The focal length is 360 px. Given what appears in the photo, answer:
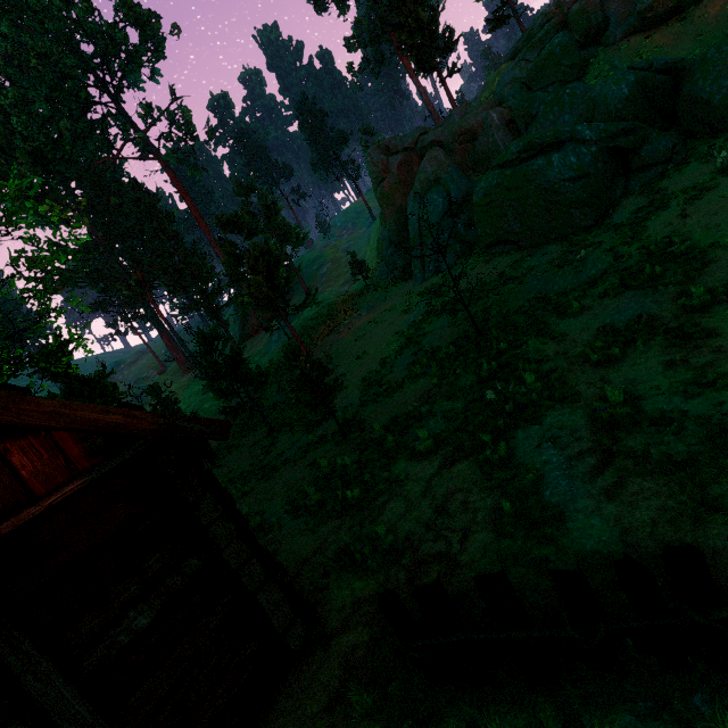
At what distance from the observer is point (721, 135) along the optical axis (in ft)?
52.1

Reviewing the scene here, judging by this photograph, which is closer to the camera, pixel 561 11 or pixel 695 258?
pixel 695 258

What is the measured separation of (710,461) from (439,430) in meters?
5.34

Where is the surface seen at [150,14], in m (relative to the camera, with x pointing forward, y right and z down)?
(41.72, -24.44, -40.09)

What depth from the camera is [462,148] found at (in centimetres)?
2842

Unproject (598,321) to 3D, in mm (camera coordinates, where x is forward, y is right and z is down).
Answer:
(10102, 6519, -1184)

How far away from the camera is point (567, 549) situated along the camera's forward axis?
178 inches

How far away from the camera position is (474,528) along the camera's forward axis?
223 inches

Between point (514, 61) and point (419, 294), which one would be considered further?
point (514, 61)

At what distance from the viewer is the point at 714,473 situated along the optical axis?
14.7 feet

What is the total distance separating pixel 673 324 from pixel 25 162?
71.2m

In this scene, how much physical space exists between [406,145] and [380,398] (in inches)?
1068

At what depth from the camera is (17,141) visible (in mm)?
44000

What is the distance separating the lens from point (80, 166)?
46.3 metres

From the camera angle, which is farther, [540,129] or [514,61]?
[514,61]

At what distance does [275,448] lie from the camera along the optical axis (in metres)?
15.6

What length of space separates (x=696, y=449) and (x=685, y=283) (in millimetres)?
7034

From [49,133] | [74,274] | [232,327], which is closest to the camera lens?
[49,133]

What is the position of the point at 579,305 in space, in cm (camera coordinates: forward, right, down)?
(1130, 669, -182)

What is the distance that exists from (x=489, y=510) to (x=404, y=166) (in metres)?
31.8

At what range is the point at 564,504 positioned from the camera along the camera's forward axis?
522 cm

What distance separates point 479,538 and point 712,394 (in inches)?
170

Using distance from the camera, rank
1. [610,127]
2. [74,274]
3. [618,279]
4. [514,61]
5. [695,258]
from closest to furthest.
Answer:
[695,258], [618,279], [610,127], [514,61], [74,274]
